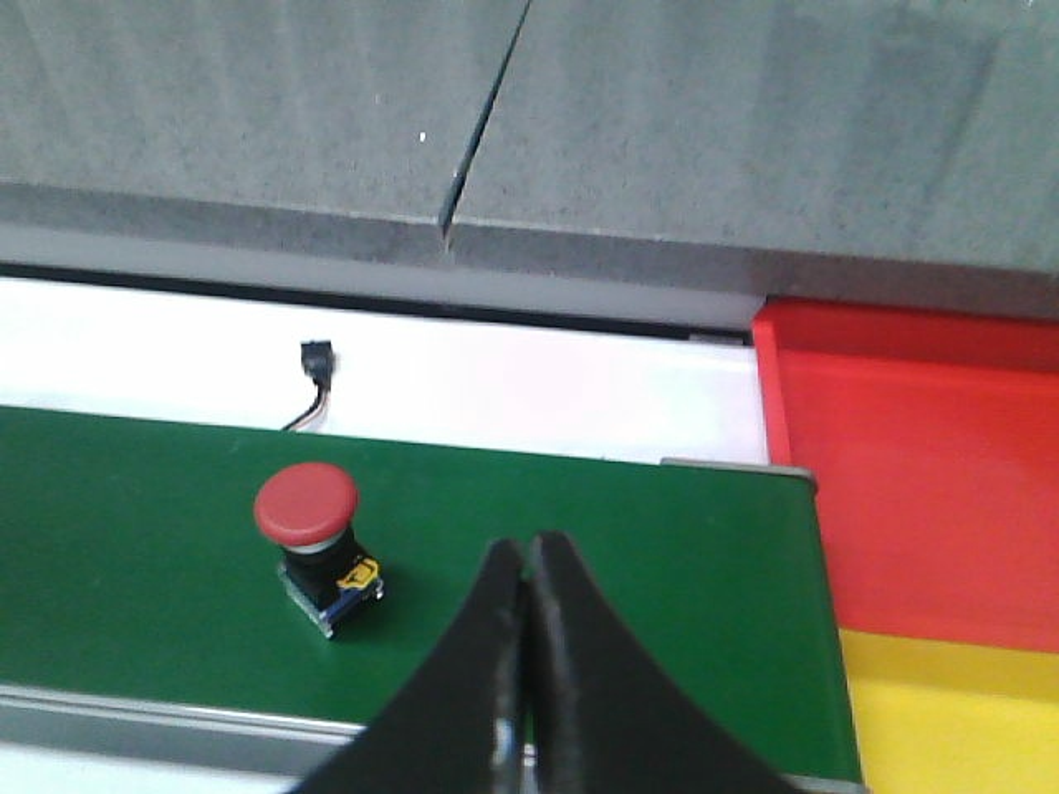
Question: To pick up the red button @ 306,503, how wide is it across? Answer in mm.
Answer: My estimate is 38 millimeters.

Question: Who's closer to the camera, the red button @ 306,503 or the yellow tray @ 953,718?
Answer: That would be the red button.

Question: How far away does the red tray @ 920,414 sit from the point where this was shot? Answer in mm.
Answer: Maybe 536 millimeters.

